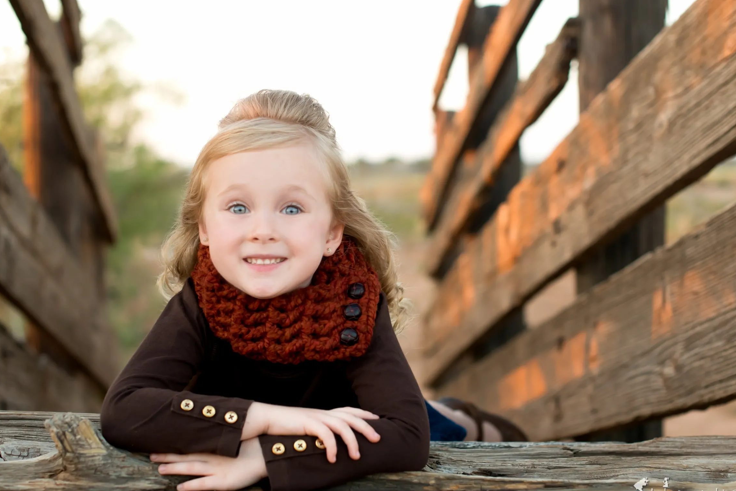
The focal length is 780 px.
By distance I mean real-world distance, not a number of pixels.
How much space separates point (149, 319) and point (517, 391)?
8876 millimetres

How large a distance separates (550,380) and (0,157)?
217 centimetres

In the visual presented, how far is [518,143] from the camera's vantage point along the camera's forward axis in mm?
3632

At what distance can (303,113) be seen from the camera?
1.66 m

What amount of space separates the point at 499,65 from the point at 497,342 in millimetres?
1606

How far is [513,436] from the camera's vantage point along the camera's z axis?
8.34 ft

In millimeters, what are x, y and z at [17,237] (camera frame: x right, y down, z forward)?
(-1325, -30, 2923)

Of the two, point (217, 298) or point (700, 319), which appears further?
point (700, 319)

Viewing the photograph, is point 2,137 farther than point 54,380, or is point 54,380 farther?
point 2,137

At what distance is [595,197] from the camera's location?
253 centimetres

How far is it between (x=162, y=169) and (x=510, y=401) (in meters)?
6.15

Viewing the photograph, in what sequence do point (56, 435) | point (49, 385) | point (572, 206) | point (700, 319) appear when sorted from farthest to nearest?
point (49, 385)
point (572, 206)
point (700, 319)
point (56, 435)

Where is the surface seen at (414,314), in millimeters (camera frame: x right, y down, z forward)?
(120, 181, 2035)

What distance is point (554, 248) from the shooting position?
2.90 metres

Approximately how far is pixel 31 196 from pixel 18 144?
186 inches

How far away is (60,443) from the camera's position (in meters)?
1.22

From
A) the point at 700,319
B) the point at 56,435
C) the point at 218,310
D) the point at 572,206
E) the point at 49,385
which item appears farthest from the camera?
the point at 49,385

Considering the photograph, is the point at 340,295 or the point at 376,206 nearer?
the point at 340,295

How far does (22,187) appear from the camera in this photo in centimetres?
297

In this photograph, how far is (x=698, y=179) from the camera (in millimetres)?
2049

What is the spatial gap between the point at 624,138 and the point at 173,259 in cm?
138

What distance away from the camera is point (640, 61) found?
7.35 ft

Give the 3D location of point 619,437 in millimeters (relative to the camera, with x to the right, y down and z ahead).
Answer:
(879, 671, 2721)
